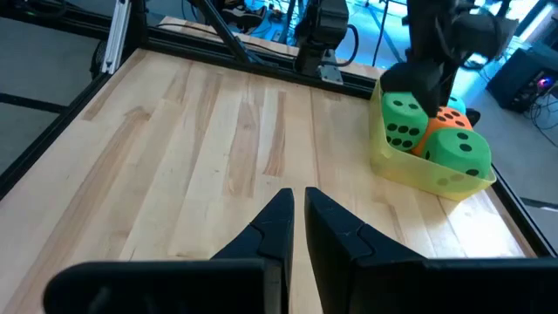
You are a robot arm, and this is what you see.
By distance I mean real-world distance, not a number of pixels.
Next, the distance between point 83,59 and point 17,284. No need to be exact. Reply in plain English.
Measured point to point, point 83,59 and point 17,284 are 209 cm apart.
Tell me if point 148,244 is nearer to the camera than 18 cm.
no
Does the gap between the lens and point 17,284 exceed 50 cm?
no
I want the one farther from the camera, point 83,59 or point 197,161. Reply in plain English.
Of the two, point 83,59 and point 197,161, the farther is point 83,59.
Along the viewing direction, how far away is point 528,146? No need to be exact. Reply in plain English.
Judging by eye, point 528,146 is 261 cm from the camera.
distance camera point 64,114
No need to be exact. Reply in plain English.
The distance between the camera and point 64,114 comes out to 41 cm.
